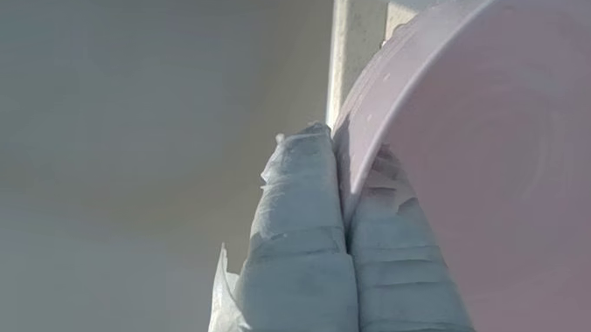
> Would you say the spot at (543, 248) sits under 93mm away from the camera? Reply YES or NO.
NO
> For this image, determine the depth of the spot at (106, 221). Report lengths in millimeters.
The camera is 458mm from the spot at (106, 221).
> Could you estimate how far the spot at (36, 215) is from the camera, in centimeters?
The camera is 43cm from the spot at (36, 215).
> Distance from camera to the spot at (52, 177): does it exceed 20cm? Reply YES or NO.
YES
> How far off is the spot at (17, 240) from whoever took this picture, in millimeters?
Its depth is about 432mm.
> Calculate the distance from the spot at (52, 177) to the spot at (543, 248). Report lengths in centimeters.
Around 36cm.
